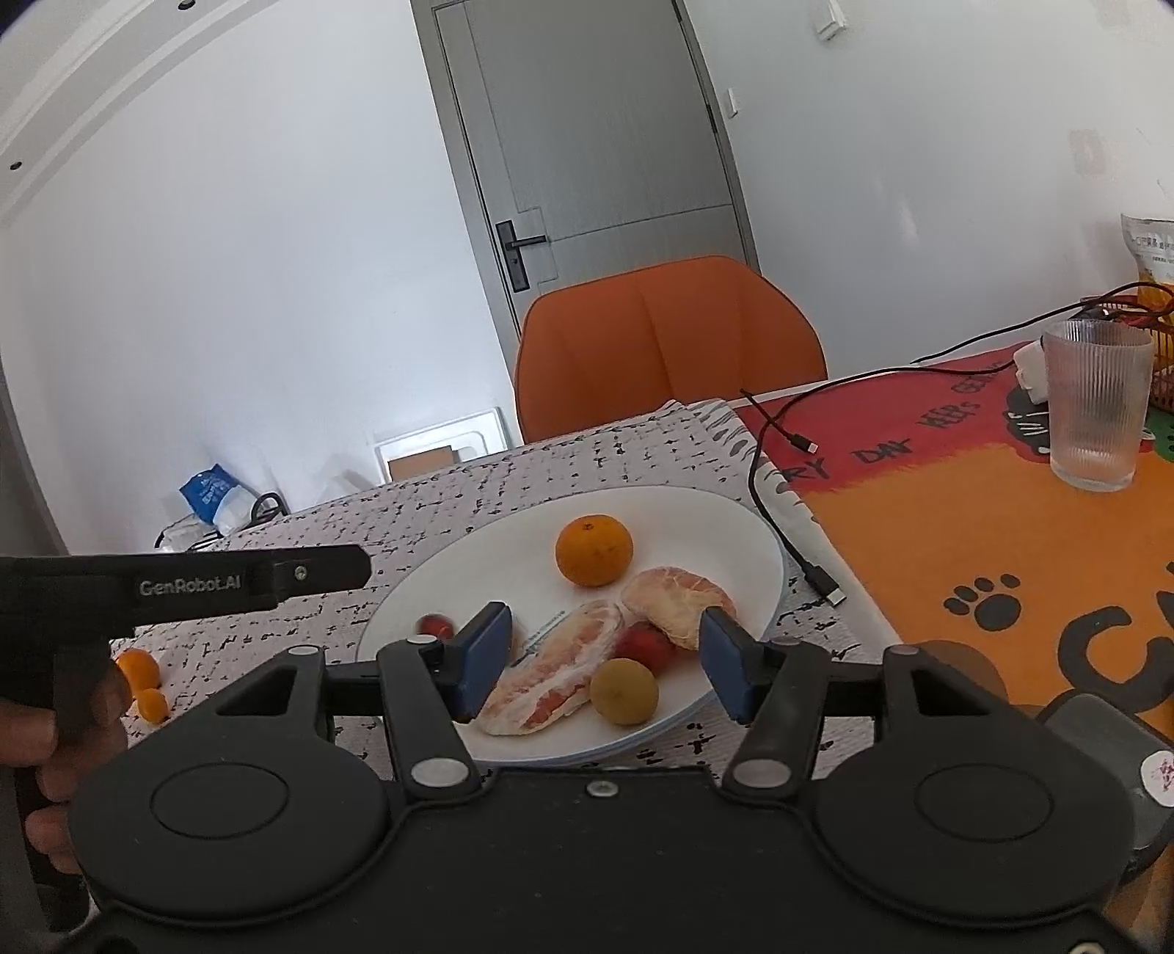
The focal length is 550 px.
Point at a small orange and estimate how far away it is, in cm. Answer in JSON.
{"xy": [593, 551], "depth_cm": 29.1}
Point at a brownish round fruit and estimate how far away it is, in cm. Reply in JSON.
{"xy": [625, 693], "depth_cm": 19.8}
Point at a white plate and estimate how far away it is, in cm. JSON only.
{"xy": [698, 531], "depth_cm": 28.9}
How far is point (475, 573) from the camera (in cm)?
31.5
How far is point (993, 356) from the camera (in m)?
0.52
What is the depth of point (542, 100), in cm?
143.9
